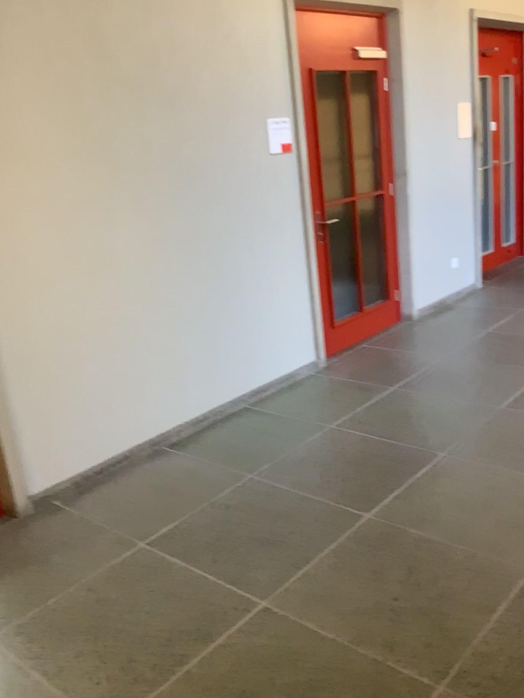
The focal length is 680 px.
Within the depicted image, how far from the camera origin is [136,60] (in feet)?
11.3

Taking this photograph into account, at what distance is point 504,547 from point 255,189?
8.47 ft

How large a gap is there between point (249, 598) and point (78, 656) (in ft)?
1.98

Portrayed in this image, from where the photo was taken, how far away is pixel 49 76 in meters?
3.10

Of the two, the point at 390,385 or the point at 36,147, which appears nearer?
the point at 36,147

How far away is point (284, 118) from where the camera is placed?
14.3ft

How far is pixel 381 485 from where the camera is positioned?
3137mm

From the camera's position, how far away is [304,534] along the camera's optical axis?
9.26ft

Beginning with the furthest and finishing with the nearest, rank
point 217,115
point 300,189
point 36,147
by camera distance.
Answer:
point 300,189
point 217,115
point 36,147

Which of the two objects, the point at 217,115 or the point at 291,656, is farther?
the point at 217,115

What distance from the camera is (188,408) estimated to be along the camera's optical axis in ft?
13.1

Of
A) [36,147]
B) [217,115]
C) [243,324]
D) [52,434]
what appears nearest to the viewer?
[36,147]

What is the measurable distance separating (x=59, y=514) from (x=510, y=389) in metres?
2.61

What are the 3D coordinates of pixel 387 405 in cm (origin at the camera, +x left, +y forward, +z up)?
(-74, 402, -33)

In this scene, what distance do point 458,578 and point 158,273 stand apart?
219cm

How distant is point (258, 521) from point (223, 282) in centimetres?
162

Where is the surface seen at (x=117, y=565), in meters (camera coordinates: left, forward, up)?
(0.58, 2.74, -0.86)

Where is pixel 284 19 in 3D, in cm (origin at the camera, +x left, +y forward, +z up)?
(-14, 422, 206)

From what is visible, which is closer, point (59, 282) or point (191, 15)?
point (59, 282)

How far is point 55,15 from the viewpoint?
309 cm

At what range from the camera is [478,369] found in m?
4.39

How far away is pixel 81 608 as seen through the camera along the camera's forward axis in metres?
2.52

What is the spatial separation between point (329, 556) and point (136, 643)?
0.79 metres
